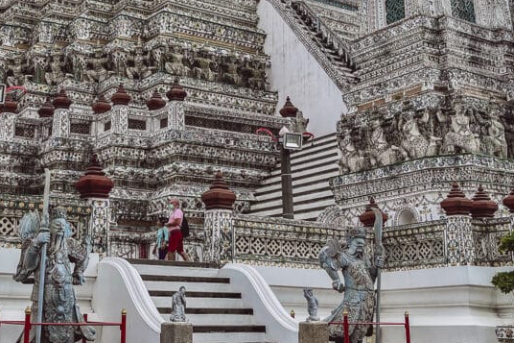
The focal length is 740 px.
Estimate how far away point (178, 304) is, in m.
8.00
